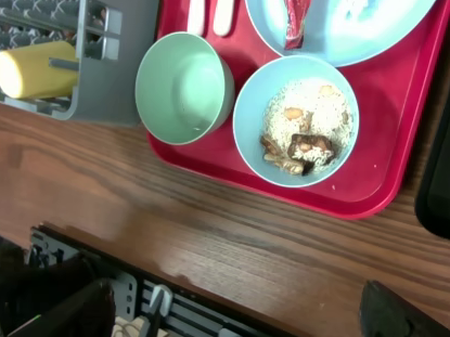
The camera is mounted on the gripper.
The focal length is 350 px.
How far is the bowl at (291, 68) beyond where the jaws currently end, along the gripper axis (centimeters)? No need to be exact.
27 cm
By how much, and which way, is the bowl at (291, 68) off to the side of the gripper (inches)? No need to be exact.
right 2 in
